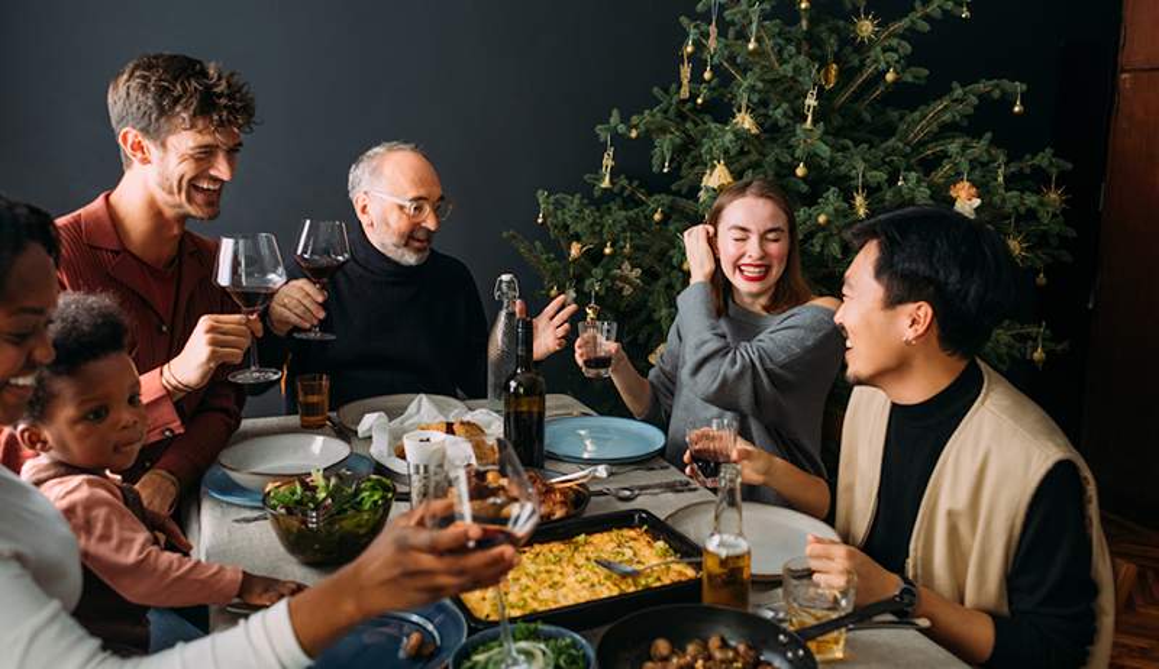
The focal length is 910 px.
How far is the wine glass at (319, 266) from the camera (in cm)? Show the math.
Opposite edges: (323, 220), (319, 341)
True size parallel to the image plane: about 29.0 cm
Size in the image = sqrt((323 - 319)^2 + (341 - 220)^2) = 121 px
Distance = focal length * true size / size in the image = 910 * 29.0 / 121 = 218.1 cm
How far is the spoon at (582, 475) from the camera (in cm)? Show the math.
Opposite edges: (547, 482), (610, 469)
True size parallel to the image plane: about 11.9 cm
Size in the image = sqrt((610 - 547)^2 + (482 - 469)^2) = 64 px
Distance = focal length * true size / size in the image = 910 * 11.9 / 64 = 169.2 cm
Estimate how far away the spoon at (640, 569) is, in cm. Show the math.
Opposite edges: (595, 564), (701, 563)
True size parallel to the image plane: about 15.0 cm
Size in the image = sqrt((701 - 595)^2 + (564 - 563)^2) = 106 px
Distance = focal length * true size / size in the image = 910 * 15.0 / 106 = 128.8 cm
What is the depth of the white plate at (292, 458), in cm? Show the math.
Opposite edges: (228, 474), (337, 438)
True size parallel to the image plane: about 23.5 cm
Size in the image = sqrt((337 - 228)^2 + (474 - 438)^2) = 115 px
Distance = focal length * true size / size in the image = 910 * 23.5 / 115 = 186.0 cm
